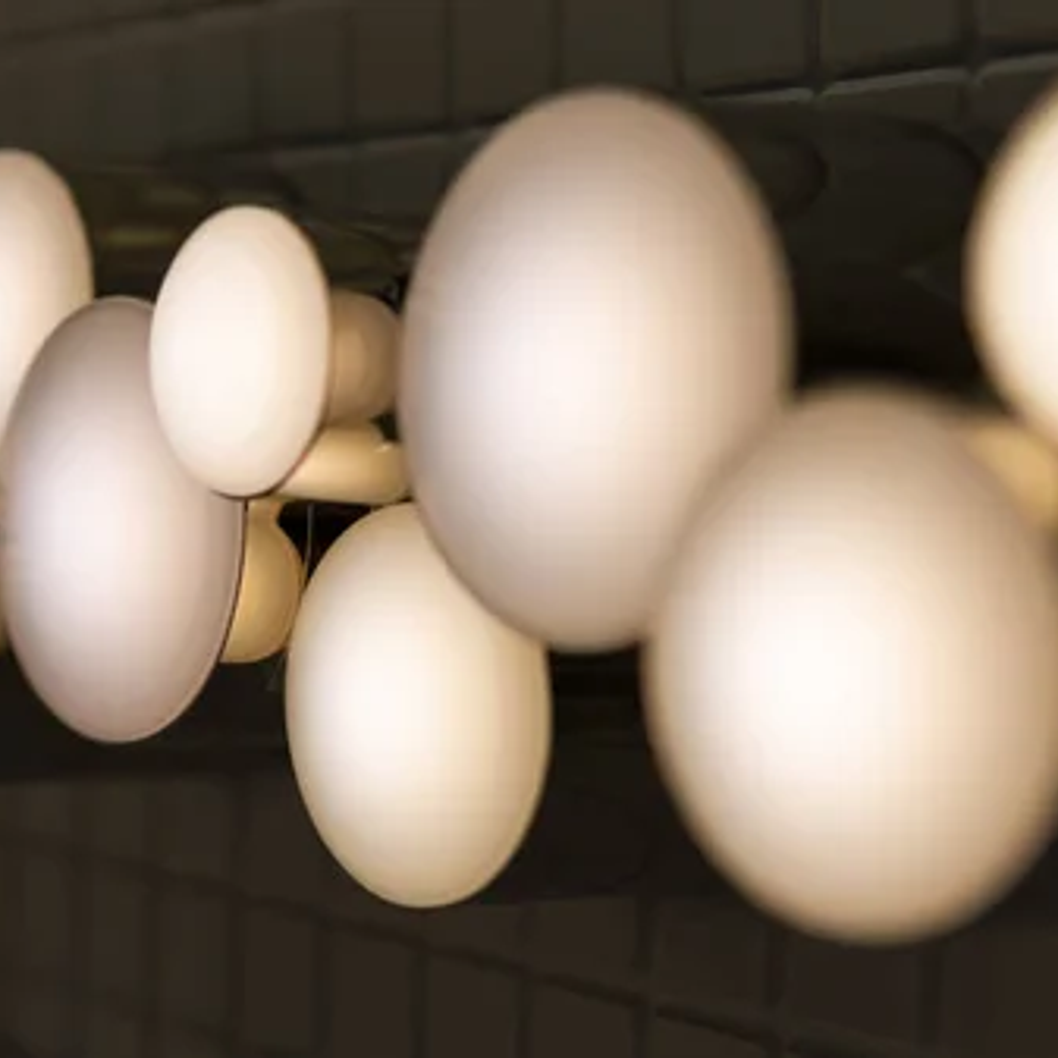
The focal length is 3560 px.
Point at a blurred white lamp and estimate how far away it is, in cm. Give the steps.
Pixel: (585, 356)
Endpoints: (535, 632), (642, 98)
Apparent size = sqrt((642 - 535)**2 + (632 - 98)**2) = 545 px
Physical size ~ 18.5 cm
Distance = focal length * physical size / apparent size = 3560 * 18.5 / 545 = 120.8 cm
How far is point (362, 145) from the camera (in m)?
2.056
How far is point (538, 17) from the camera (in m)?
1.906
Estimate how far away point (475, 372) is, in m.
1.226
